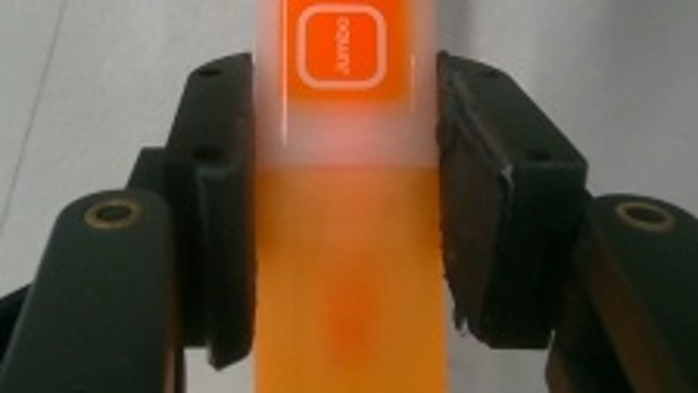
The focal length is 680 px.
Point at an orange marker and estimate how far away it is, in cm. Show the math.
Pixel: (347, 332)
Opposite edges: (260, 120), (434, 120)
Size in the image = 434 - 260 = 174 px
True size ~ 2.3 cm
Distance from the camera = focal length * true size / size in the image = 680 * 2.3 / 174 = 9.0 cm
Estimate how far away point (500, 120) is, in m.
0.08
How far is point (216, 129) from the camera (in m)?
0.08
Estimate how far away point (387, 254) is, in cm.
8.6
